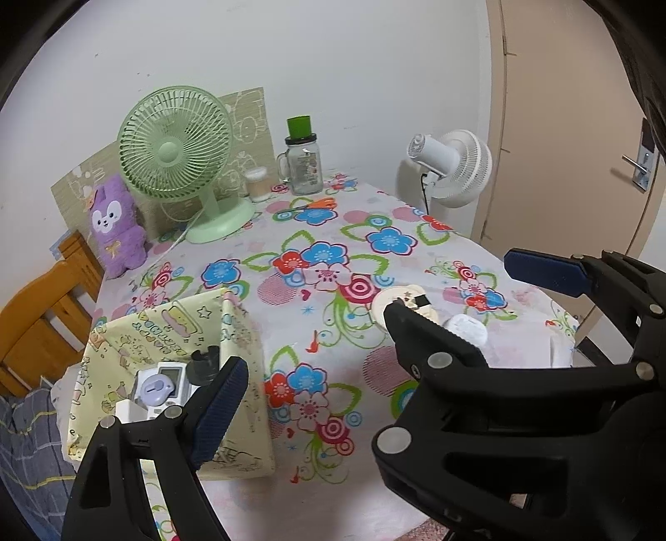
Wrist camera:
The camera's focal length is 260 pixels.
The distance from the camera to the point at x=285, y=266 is 38.9cm.
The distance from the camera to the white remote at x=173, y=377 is 23.2cm.
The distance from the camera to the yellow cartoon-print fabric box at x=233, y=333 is 19.4cm.
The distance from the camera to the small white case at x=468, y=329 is 25.5cm.
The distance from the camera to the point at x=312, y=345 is 28.4cm.
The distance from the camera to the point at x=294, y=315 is 31.8cm.
